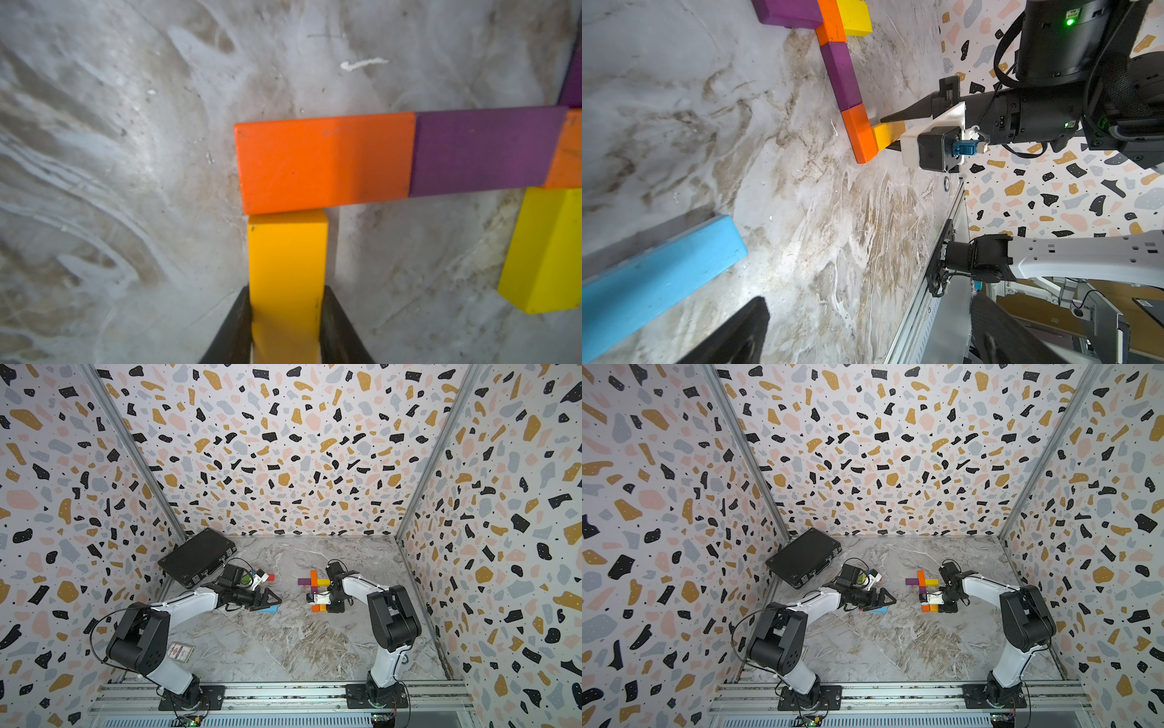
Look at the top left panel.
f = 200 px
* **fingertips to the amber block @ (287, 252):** 1.3 inches
